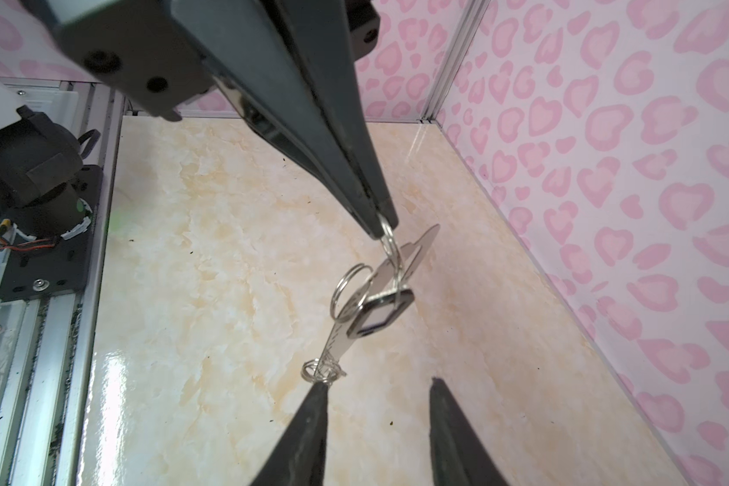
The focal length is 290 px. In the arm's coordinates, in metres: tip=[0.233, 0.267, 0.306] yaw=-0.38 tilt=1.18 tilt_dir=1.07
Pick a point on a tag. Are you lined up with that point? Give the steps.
Tag: pixel (381, 311)
Going straight down, the gripper lands at: (301, 463)
Gap right in the picture ≈ 0.001 m
Gap up in the picture ≈ 0.025 m
Picture right, in the arm's axes = (cos(yaw), sin(yaw)) = (cos(-0.38), sin(-0.38)) = (0.929, -0.371)
Picture up, in the arm's axes = (-sin(yaw), cos(yaw)) = (0.371, 0.929)
Move = gap right × picture right + gap up × picture up = 0.001 × (0.929, -0.371) + 0.025 × (0.371, 0.929) = (0.010, 0.023) m
Target = tip + move = (0.233, 0.267) + (0.010, 0.023) = (0.243, 0.290) m
Distance to move = √(0.010² + 0.023²) = 0.025 m
Lined up (within 0.02 m)? 0.025 ≥ 0.02, so no
